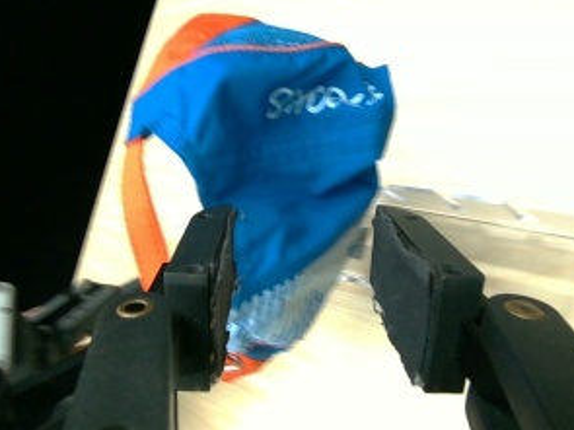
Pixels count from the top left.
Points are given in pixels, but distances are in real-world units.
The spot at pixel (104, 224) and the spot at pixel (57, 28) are 65.6 centimetres apart.
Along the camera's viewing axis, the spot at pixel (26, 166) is 98.4 centimetres out.
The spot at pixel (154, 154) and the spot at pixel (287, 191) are 40.0 centimetres apart.
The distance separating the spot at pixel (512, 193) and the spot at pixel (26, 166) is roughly 105.0 centimetres.
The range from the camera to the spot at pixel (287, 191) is 17.5 centimetres.
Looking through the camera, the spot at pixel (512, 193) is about 29.1 centimetres away.
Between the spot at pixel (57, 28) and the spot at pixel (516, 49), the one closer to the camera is the spot at pixel (516, 49).
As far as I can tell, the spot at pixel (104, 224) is 56.1 centimetres from the camera.
